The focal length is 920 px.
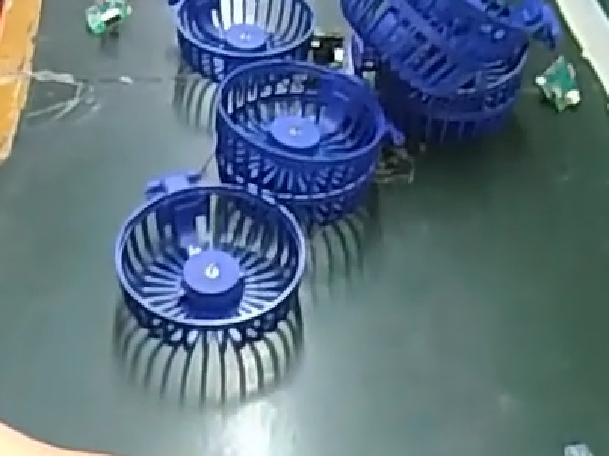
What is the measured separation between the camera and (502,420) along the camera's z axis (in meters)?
0.424

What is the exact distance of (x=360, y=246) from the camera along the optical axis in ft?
1.614

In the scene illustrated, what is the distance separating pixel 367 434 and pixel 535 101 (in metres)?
0.266

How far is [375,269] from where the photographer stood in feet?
1.568

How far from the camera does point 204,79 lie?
57.5 centimetres

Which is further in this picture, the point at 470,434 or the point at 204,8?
the point at 204,8

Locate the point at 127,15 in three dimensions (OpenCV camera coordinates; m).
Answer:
(-0.117, -0.141, 0.600)

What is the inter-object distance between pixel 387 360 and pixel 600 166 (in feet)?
0.634

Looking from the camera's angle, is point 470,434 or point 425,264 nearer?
point 470,434

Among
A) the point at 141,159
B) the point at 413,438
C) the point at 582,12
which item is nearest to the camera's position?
the point at 413,438

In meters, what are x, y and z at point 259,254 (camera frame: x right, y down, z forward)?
(-0.023, 0.013, 0.476)

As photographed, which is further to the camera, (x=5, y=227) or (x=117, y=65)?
(x=117, y=65)

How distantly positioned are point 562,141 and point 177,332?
27.0 centimetres

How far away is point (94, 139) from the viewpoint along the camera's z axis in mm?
546

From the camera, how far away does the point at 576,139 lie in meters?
0.558

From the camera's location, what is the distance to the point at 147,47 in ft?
1.953

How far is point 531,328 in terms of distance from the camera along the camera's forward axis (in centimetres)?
45.7

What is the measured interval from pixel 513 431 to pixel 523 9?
0.231 meters

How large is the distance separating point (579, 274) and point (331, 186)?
139mm

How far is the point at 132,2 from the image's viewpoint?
1.975ft

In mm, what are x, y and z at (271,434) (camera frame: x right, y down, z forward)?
(-15, 93, 428)

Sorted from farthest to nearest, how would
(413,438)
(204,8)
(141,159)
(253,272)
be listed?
1. (204,8)
2. (141,159)
3. (253,272)
4. (413,438)

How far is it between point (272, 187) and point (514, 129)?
185 mm
